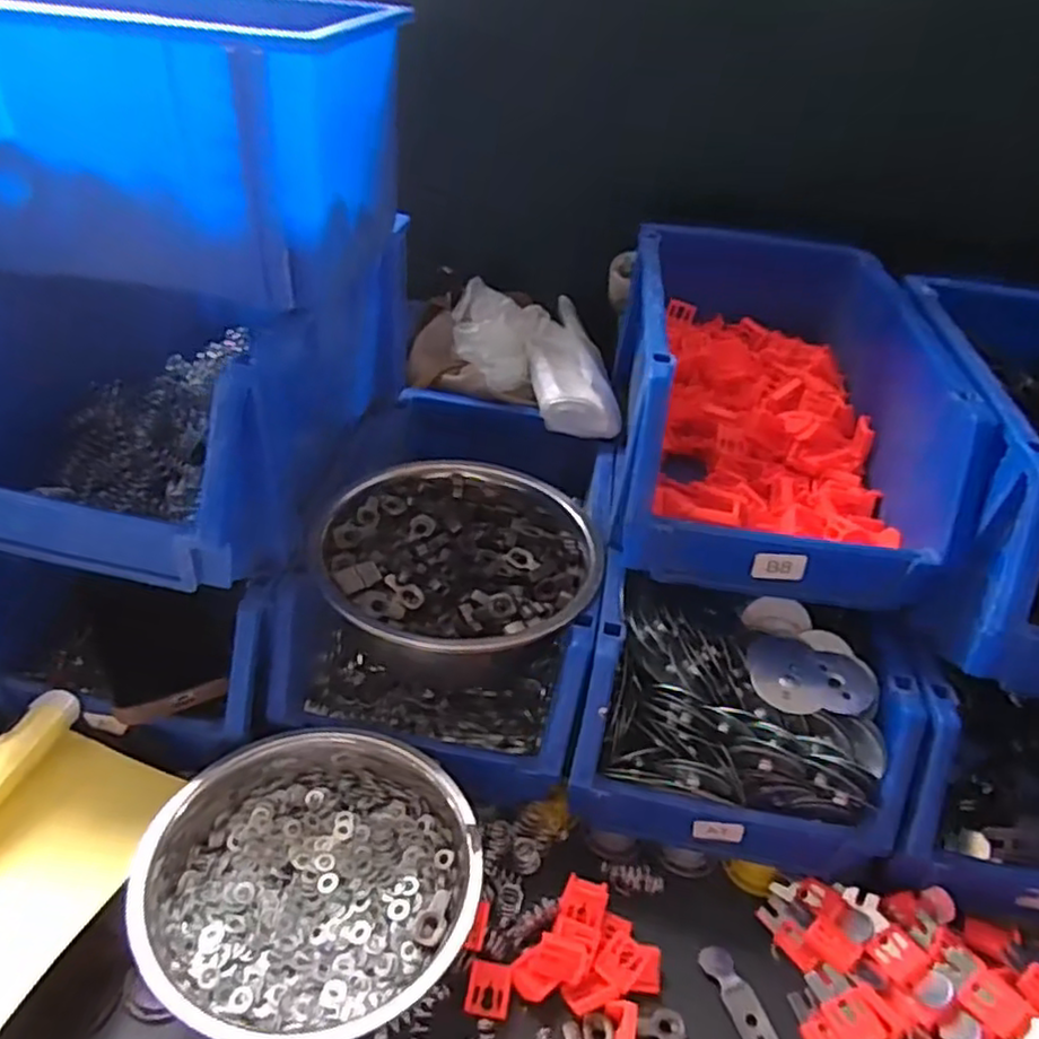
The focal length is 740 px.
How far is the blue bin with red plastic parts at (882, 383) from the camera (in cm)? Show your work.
Edge pixels: (810, 241), (812, 604)
Physical size ≈ 27.4 cm
Size in pixels = √((812 - 810)² + (604 - 241)²) = 363 px
Depth = focal length × physical size / size in pixels = 740 × 27.4 / 363 = 55.9 cm
